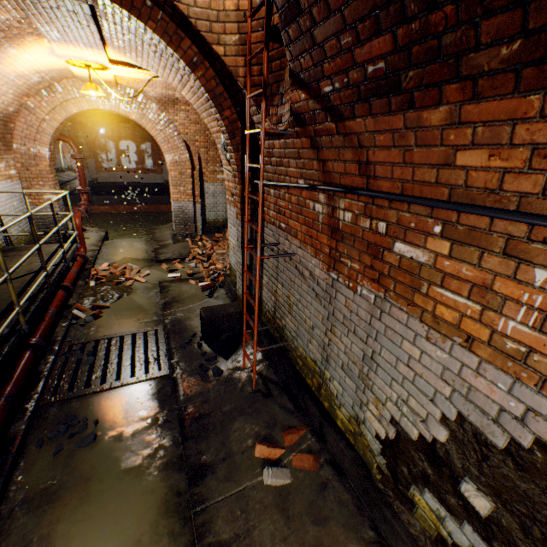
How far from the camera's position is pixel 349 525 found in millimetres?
2273

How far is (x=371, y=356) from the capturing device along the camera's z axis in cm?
223

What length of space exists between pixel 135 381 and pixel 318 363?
2.80 m

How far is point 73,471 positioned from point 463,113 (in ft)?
14.6

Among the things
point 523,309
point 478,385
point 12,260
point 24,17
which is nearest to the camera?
point 523,309

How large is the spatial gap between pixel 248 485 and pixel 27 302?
4.07m

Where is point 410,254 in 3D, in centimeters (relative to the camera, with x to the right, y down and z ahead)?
(87, -12, 174)

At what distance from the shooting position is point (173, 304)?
5.98m

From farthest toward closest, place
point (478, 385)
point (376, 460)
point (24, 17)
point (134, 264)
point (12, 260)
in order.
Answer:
1. point (134, 264)
2. point (12, 260)
3. point (24, 17)
4. point (376, 460)
5. point (478, 385)

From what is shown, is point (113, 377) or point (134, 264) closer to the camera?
point (113, 377)

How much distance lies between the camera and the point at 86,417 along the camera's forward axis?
11.4ft

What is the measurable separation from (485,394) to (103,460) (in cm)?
370

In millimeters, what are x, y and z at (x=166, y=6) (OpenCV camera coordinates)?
(-1096, -2729, 2795)

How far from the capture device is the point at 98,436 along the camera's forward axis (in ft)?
10.8

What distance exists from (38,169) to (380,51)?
31.2 feet

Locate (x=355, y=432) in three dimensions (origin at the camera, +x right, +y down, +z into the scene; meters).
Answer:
(0.77, 1.48, 2.55)

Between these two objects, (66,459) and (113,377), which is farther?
(113,377)

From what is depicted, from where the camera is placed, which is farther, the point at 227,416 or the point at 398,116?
the point at 227,416

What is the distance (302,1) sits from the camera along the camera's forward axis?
163 cm

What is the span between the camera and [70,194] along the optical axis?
19047 mm

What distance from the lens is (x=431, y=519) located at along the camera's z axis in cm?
185

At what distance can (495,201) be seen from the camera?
125 centimetres

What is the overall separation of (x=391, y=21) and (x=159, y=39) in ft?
9.63
